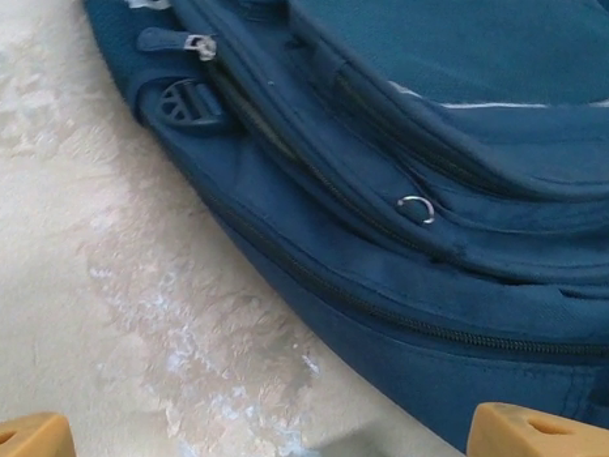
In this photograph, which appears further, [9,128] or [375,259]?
[9,128]

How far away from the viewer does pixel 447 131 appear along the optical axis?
0.184 metres

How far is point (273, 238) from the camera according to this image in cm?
20.8

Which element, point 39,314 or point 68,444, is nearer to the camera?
point 68,444

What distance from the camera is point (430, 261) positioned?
19.1 centimetres

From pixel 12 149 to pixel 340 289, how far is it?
192mm

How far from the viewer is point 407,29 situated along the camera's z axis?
25.6cm

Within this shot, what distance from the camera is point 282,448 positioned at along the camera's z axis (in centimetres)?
22.3

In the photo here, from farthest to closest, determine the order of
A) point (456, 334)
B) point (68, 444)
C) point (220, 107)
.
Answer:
point (220, 107) → point (456, 334) → point (68, 444)

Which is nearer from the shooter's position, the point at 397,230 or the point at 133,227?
the point at 397,230

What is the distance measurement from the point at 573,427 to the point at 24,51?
1.083 feet

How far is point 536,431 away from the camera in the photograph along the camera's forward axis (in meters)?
0.080

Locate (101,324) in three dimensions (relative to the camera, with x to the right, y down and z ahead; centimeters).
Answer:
(-9.4, 4.4, 22.7)

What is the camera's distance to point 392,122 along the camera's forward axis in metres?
0.194

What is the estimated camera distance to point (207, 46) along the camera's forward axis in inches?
9.66

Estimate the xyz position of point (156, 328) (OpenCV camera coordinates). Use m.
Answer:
(-0.070, 0.047, 0.234)

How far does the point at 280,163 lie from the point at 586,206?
0.118m

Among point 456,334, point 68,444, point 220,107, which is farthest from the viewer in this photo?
point 220,107

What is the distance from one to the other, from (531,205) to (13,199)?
23.5 cm

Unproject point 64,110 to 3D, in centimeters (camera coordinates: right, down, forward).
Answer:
(-13.7, -6.8, 28.2)

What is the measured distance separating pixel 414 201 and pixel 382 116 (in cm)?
3.5

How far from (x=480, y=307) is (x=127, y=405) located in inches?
5.89

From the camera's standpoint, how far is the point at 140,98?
0.812 feet
